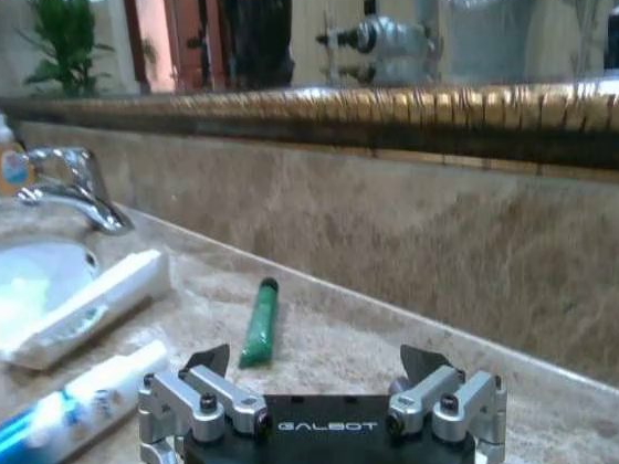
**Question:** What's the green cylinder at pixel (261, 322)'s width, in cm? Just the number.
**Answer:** 2.9

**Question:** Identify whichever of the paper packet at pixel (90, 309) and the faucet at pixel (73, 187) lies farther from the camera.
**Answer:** faucet

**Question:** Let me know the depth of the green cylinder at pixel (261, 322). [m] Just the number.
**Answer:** 0.367

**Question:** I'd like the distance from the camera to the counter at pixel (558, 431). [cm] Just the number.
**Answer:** 26.9

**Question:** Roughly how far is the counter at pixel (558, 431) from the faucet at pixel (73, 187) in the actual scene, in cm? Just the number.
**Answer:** 75.7

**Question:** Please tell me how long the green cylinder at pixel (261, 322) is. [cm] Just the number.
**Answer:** 9.2

